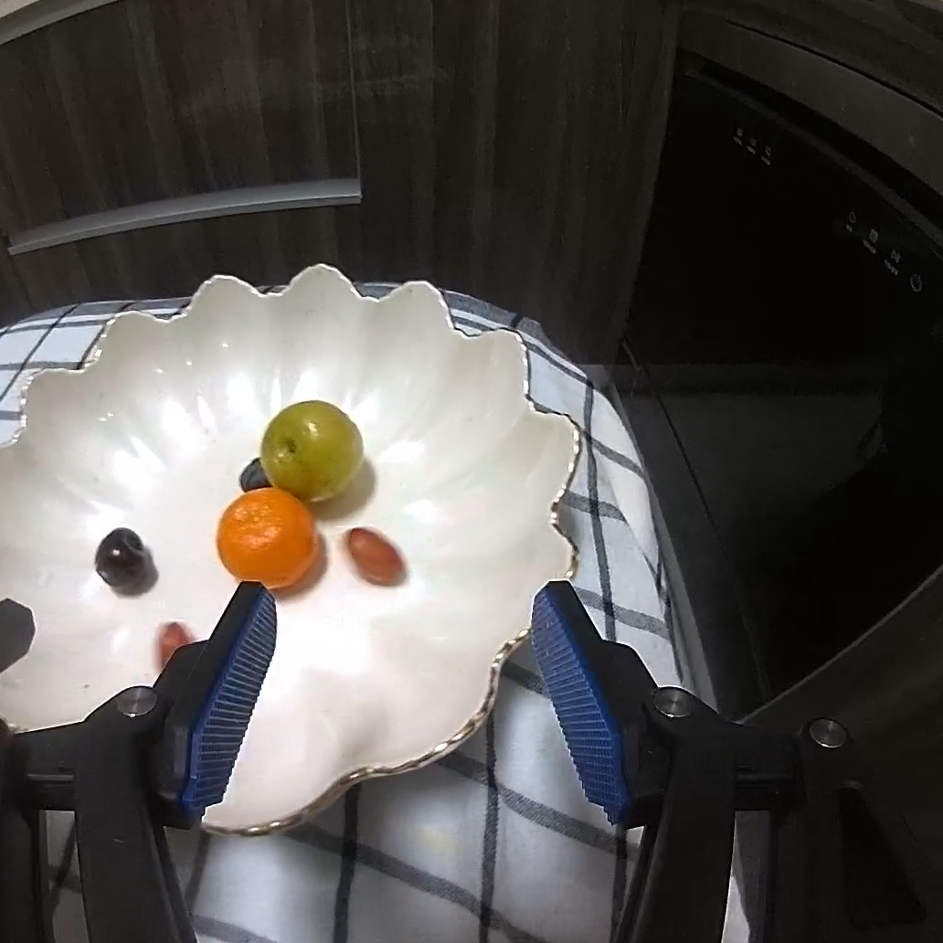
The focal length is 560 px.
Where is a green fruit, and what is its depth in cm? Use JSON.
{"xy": [312, 448], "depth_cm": 24.5}
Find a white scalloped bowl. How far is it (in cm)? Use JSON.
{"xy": [383, 679], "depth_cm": 20.7}
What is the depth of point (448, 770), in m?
0.19
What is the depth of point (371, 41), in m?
0.55
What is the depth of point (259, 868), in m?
0.16
